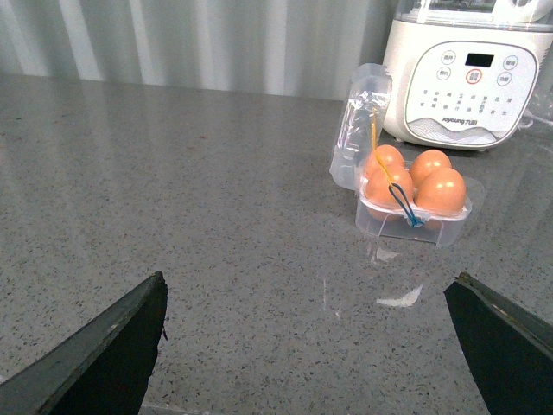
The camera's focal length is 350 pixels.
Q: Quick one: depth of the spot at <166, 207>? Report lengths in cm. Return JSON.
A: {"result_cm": 35.0}
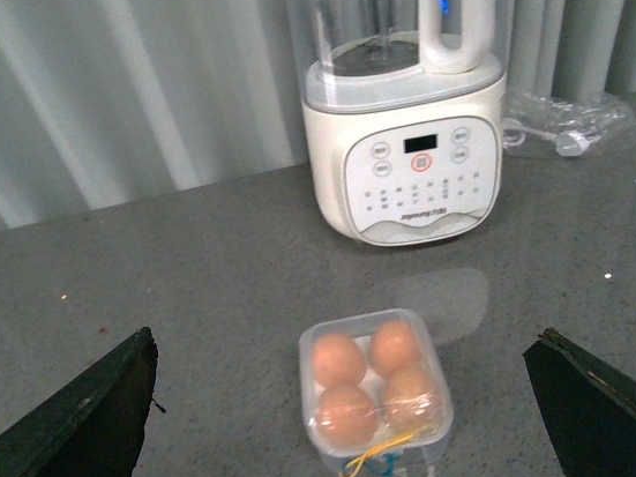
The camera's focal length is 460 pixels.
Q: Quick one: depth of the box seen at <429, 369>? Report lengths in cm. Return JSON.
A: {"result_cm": 31.1}
